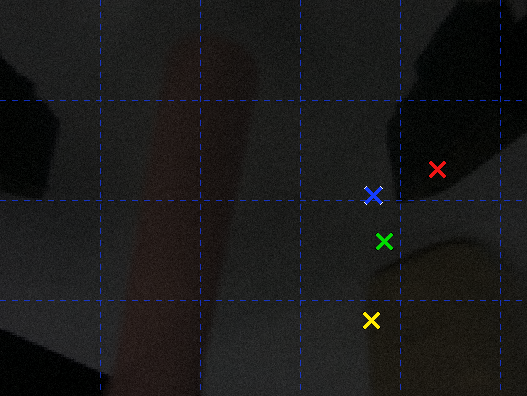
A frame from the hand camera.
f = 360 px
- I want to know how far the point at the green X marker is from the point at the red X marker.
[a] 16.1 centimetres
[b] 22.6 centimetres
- a
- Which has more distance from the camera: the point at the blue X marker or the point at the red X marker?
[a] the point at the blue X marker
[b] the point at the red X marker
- a
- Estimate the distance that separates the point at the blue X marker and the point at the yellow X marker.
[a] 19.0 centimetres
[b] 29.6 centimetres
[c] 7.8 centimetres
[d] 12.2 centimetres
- c
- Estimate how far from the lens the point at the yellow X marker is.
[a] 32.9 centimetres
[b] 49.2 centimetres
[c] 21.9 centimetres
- c
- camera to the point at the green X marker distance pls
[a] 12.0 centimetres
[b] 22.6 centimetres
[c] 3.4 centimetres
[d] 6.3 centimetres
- b
